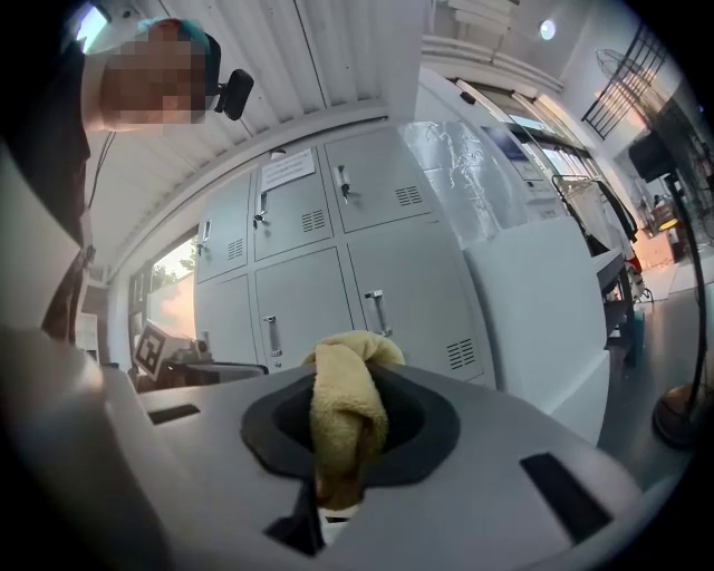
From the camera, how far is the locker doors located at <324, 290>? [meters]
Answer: around 0.432 m
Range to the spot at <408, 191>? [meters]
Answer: around 0.462 m
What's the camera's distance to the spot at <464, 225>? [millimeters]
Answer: around 497 mm
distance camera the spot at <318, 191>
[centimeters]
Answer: around 49.9 cm
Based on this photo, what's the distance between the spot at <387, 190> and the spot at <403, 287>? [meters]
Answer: around 0.298 m
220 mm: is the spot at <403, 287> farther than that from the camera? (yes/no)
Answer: yes
